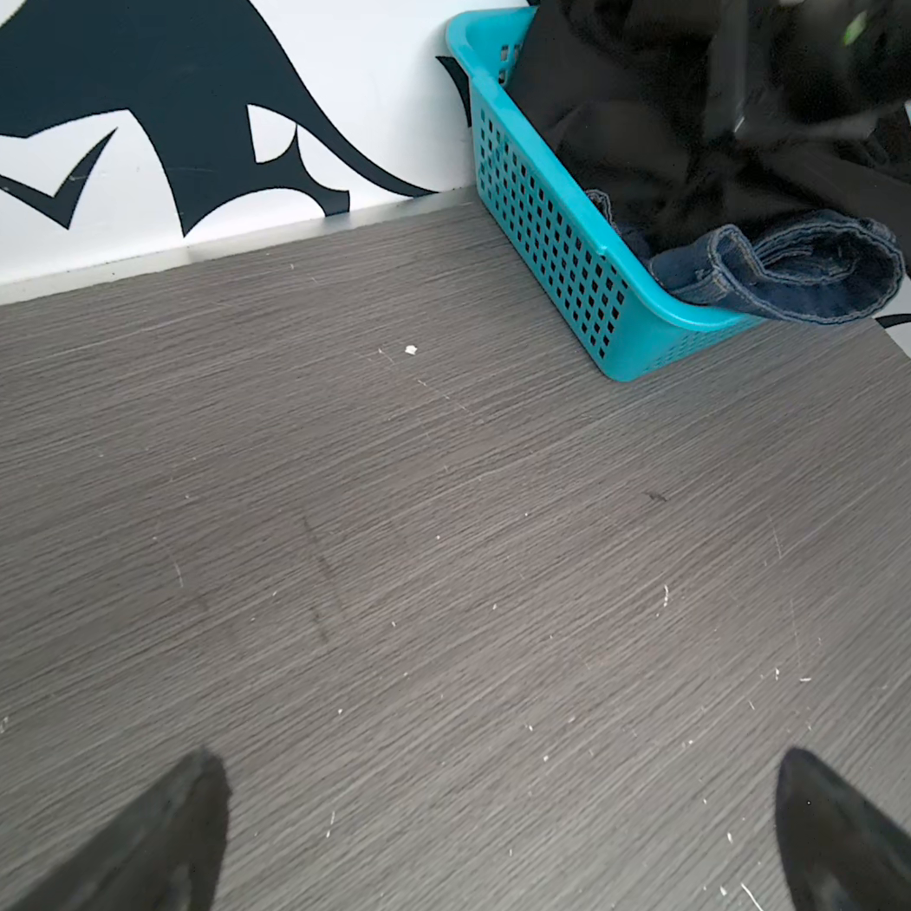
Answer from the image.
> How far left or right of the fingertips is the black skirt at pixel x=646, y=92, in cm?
right 10.2 centimetres
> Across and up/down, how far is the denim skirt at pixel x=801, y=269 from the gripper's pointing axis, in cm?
right 16.3 centimetres, up 3.4 centimetres
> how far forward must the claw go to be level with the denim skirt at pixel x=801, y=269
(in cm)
24.9 centimetres
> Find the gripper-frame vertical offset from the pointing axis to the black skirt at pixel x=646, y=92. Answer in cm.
up 11.6 centimetres
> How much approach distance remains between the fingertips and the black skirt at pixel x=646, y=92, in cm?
37.0 centimetres
